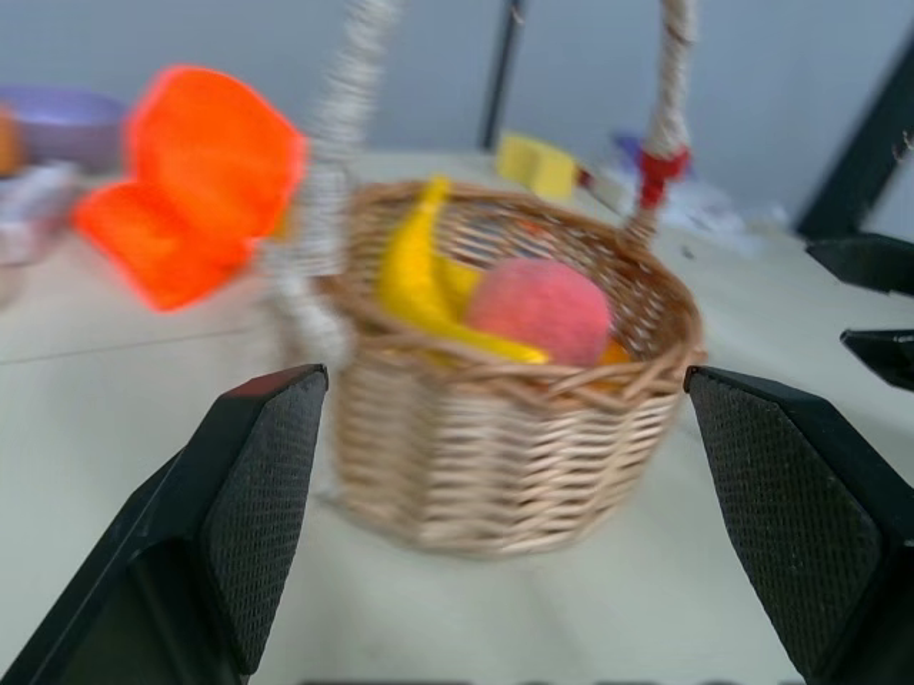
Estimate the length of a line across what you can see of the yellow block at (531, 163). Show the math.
Real size ≈ 11.8 cm
Opposite edges: (498, 147), (575, 185)
Apparent size = √((575 − 498)² + (185 − 147)²) = 86 px
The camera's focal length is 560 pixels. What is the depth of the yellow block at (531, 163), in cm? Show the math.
Depth = focal length × real size / apparent size = 560 × 11.8 / 86 = 76.8 cm
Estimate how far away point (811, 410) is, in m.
0.07
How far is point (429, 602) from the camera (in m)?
0.22
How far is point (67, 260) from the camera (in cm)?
39.4
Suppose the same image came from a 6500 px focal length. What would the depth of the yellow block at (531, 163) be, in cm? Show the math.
Depth = focal length × real size / apparent size = 6500 × 11.8 / 86 = 891.9 cm
